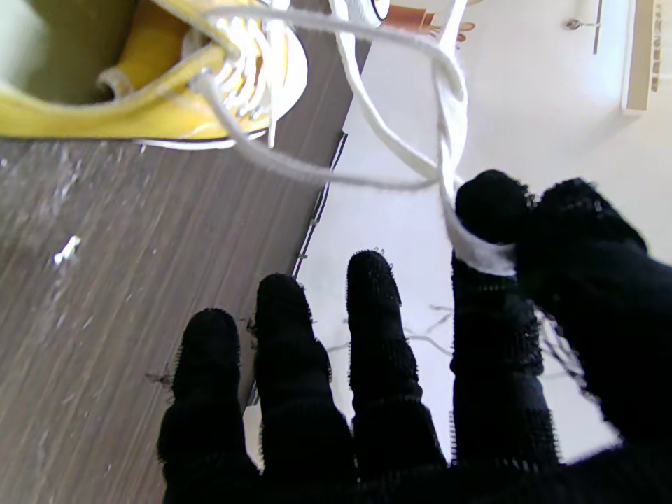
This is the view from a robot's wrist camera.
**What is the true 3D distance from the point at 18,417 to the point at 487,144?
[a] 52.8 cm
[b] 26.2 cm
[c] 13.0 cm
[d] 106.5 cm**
[a] 52.8 cm

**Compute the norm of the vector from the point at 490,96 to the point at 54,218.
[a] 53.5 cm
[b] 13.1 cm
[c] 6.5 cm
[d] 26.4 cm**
[a] 53.5 cm

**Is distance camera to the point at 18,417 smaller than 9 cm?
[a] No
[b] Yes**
[a] No

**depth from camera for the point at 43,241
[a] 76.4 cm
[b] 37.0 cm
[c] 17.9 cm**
[c] 17.9 cm

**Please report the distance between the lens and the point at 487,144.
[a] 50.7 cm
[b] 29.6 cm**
[a] 50.7 cm

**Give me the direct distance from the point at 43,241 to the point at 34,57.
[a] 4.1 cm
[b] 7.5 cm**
[b] 7.5 cm

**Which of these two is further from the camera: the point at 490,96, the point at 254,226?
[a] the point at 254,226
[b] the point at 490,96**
[b] the point at 490,96

